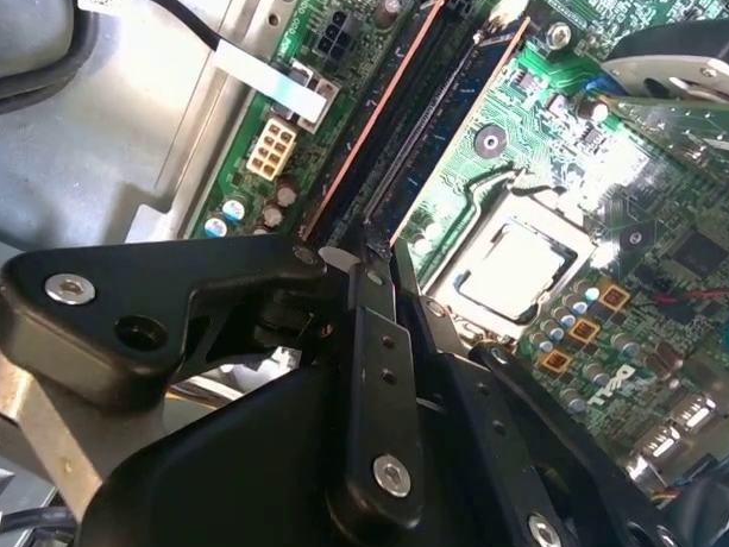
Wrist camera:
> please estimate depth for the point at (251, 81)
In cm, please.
Approximately 14.2cm
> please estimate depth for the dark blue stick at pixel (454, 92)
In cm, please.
Approximately 15.3cm
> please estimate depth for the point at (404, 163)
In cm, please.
Approximately 16.1cm
